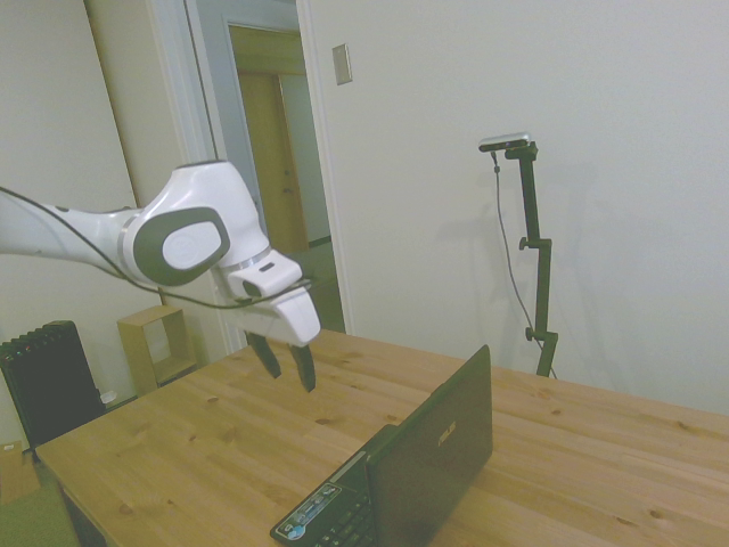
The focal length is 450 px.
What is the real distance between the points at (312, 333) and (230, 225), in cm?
17.5
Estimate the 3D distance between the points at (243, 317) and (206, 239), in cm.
17.9
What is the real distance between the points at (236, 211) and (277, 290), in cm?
11.2
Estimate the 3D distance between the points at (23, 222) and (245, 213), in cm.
23.7
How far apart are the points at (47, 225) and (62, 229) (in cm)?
1.6
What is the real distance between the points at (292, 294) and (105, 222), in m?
0.250
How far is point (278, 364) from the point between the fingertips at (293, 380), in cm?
4.3
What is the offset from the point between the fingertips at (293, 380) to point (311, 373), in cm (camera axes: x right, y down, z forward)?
3.4, -2.0, -4.2
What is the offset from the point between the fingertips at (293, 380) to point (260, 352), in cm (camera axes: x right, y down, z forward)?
-5.3, -4.2, 0.4
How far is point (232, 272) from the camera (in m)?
0.586
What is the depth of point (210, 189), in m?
0.546
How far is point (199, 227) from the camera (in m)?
0.519
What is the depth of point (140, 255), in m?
0.493
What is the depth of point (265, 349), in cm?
71.3
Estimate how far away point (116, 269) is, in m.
0.554
